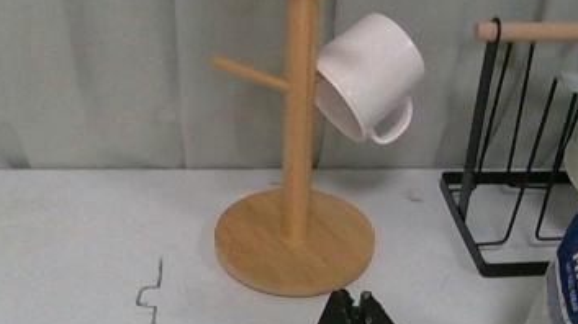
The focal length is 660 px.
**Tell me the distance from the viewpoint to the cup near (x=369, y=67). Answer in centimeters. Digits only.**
45.0

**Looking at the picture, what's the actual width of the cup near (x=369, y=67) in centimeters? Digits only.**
8.1

